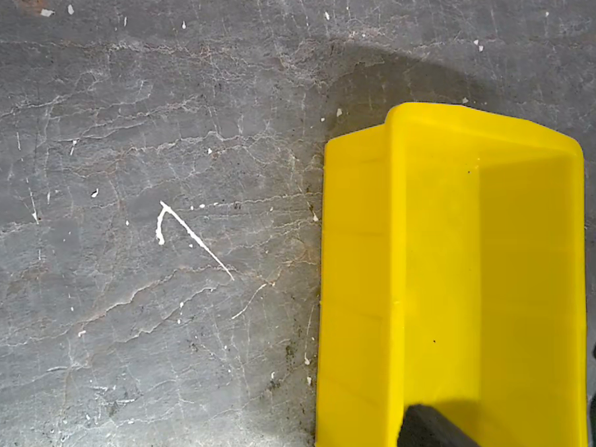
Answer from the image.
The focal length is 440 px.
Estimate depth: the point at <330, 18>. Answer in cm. The point at <330, 18> sits about 33.9 centimetres away.
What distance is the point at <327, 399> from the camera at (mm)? Roughly 317 millimetres from the viewpoint.
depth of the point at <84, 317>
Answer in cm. Close to 23.9 centimetres.
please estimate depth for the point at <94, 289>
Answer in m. Roughly 0.242 metres from the viewpoint.
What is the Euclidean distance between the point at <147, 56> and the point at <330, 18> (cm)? 14.8 centimetres or so.
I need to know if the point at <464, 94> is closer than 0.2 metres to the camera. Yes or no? No.
